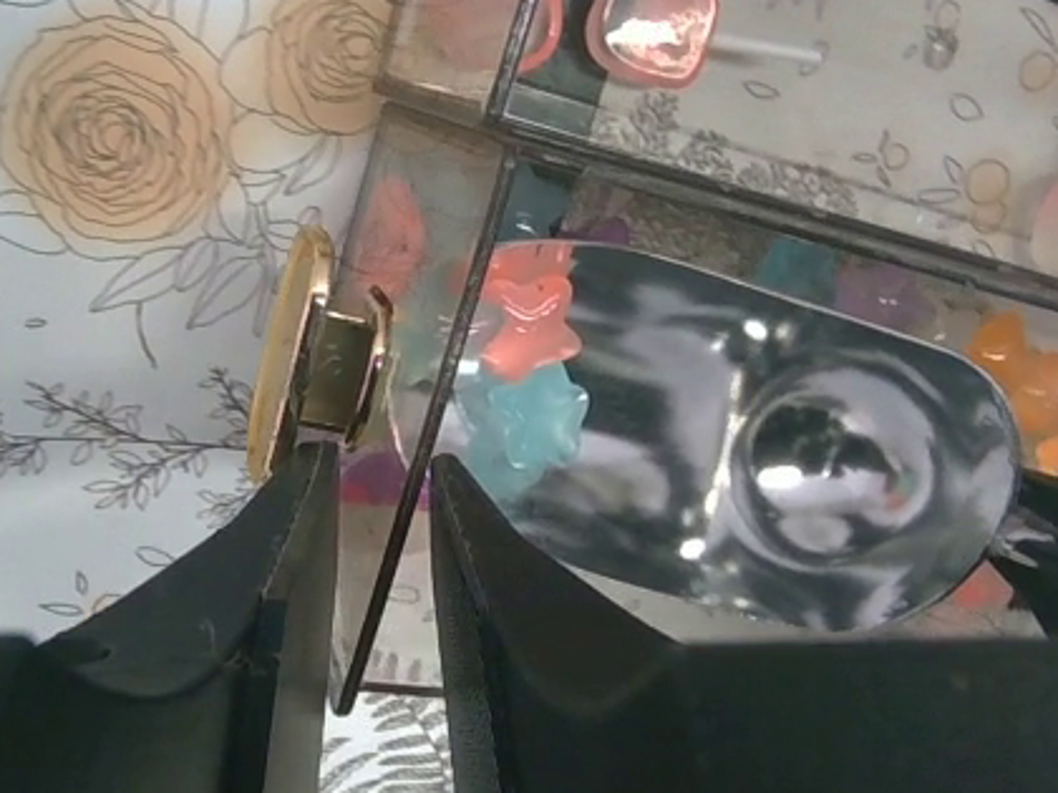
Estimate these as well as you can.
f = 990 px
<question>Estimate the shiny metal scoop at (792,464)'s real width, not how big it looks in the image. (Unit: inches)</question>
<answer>3.2 inches</answer>
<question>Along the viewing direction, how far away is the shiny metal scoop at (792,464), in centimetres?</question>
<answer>19.3 centimetres</answer>
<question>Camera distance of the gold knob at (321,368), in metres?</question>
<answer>0.146 metres</answer>
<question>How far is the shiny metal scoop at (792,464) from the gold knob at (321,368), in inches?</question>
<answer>4.0 inches</answer>
